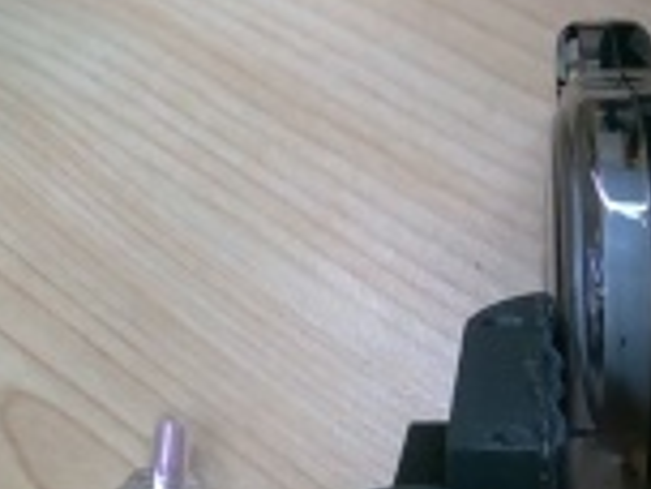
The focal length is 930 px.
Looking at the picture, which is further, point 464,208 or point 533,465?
point 464,208

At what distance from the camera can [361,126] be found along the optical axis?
0.634 feet

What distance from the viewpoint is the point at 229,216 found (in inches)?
7.32

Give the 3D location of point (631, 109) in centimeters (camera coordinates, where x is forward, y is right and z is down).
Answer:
(9.1, 3.1, -1.4)

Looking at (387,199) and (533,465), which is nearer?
(533,465)

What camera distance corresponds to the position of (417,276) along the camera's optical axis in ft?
0.540

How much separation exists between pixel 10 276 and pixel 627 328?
13.7cm

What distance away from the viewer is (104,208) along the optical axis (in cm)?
19.6

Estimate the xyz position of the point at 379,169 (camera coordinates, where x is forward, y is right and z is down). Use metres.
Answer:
(0.184, 0.011, -0.014)

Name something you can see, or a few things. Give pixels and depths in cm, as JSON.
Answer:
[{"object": "glossy black oblong clip", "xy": [640, 263], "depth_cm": 8.3}]

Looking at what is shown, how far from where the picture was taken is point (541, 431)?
7.4 centimetres

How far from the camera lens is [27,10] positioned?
24.9 centimetres

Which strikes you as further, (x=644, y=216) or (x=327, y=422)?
(x=327, y=422)

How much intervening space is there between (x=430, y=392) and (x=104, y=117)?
103 mm

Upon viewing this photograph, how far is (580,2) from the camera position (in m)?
0.203

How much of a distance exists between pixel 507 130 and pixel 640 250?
0.334 feet

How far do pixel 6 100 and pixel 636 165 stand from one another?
0.565 feet

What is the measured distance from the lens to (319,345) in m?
0.161
